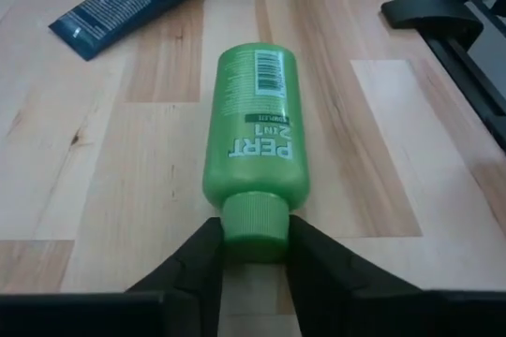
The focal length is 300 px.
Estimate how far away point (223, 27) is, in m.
0.199
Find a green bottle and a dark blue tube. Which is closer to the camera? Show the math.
Green bottle: pixel (257, 182), depth: about 9.6 cm
Dark blue tube: pixel (100, 20), depth: about 18.2 cm
Comparison: 9.6 < 18.2
Answer: green bottle
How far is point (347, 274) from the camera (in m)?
0.064
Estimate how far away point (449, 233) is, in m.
0.117
